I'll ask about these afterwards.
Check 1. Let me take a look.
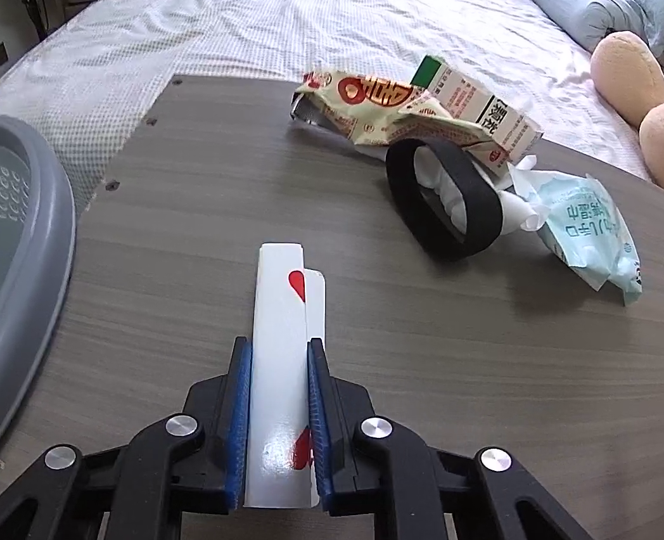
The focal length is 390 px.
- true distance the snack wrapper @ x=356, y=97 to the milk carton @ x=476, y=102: 70 millimeters.
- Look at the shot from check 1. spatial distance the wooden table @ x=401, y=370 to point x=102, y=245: 140 millimeters.
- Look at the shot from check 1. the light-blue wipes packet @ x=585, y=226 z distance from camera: 158 millimeters.
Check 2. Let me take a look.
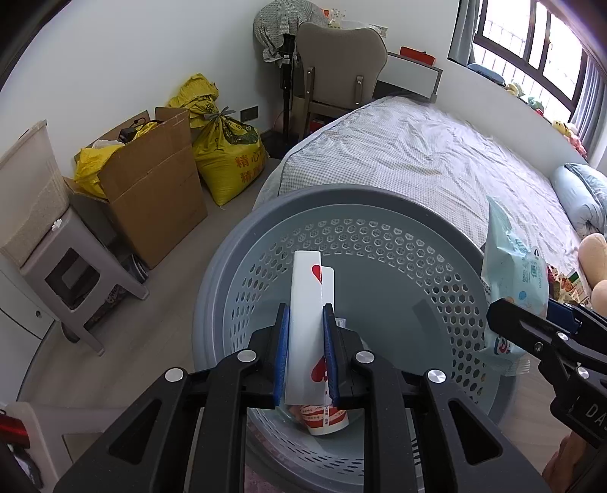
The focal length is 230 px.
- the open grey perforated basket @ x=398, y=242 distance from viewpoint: 249 millimeters.
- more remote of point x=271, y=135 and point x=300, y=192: Point x=271, y=135.
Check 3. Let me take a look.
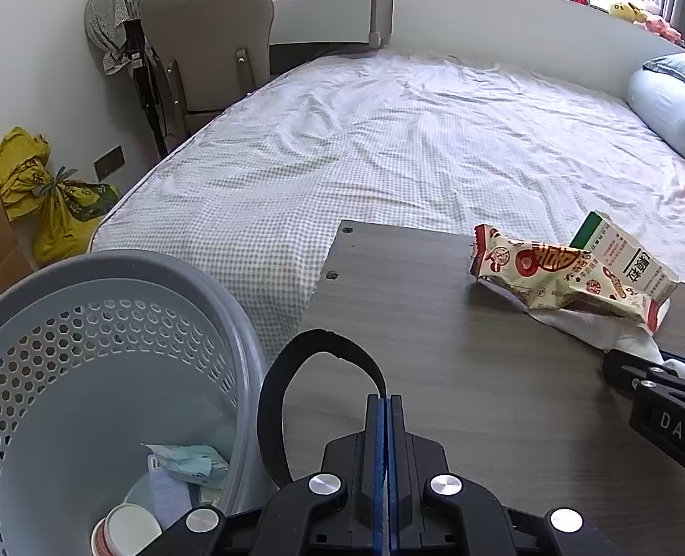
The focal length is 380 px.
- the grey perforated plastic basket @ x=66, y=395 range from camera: 257 millimeters.
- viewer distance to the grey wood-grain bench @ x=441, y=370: 187 millimeters.
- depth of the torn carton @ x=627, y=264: 192 millimeters.
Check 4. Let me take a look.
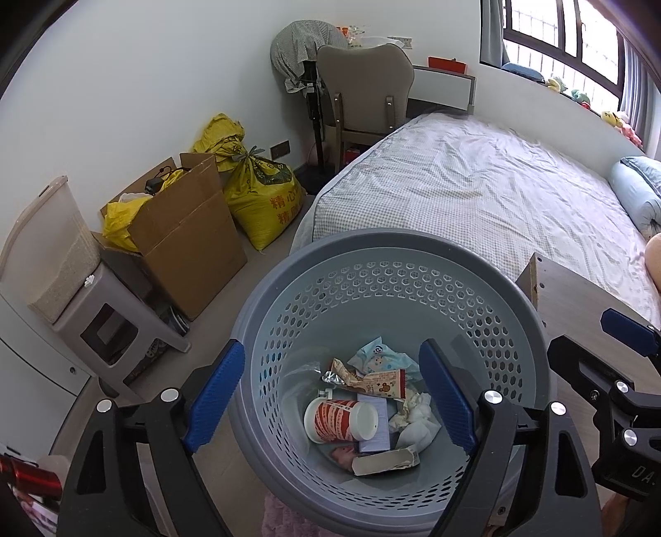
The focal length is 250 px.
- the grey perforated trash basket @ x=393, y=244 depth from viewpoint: 252 millimeters.
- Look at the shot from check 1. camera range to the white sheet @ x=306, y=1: 597 millimeters.
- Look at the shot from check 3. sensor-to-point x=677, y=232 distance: 468 millimeters.
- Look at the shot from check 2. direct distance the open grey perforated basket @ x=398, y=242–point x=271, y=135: 1581 millimeters.
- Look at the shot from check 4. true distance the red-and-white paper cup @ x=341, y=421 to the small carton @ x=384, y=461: 79 millimeters.
